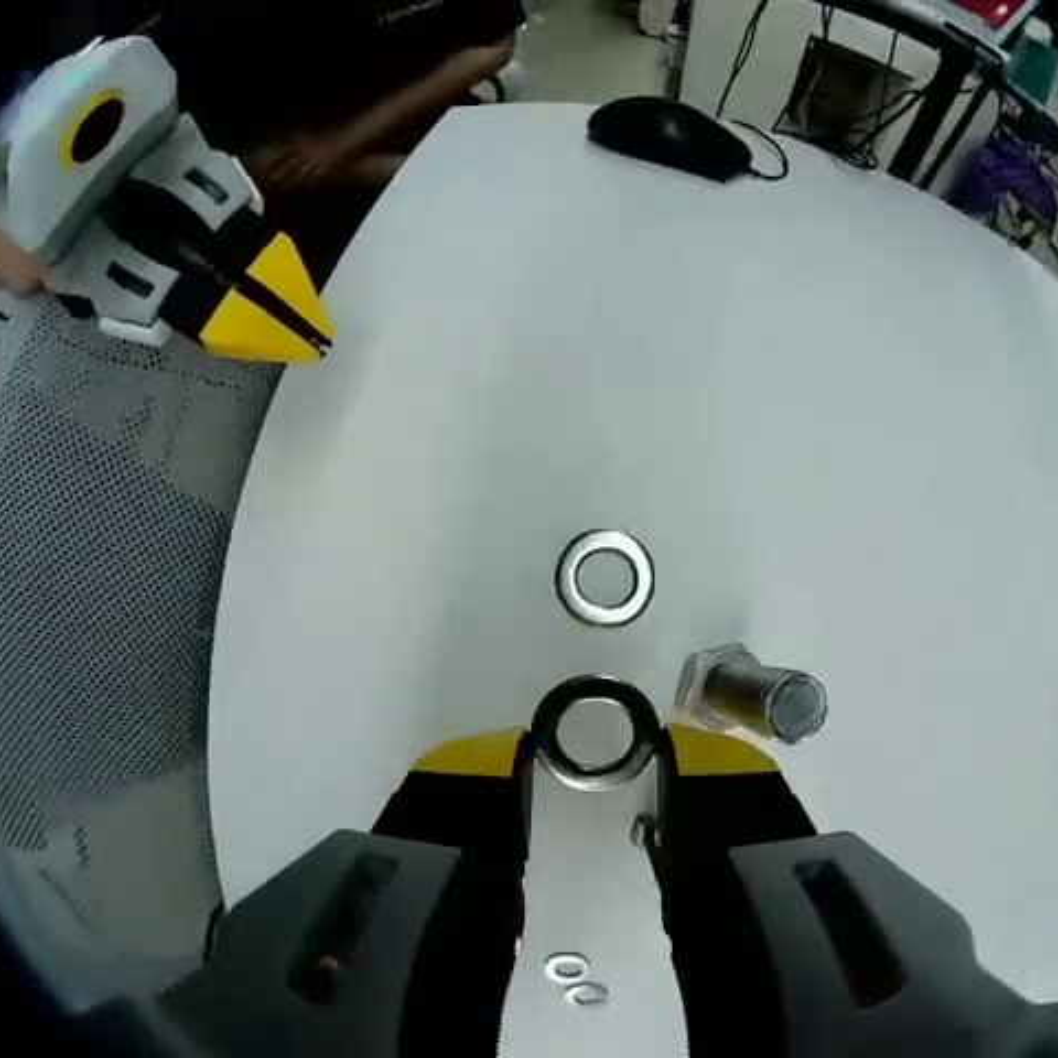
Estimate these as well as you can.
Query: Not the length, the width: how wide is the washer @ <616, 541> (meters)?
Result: ~0.036 m
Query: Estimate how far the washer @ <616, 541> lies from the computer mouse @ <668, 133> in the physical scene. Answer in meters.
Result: ~0.265 m
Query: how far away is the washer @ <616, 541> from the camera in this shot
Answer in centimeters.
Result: ~17.4 cm
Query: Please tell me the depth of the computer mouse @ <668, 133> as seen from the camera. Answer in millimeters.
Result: ~215 mm
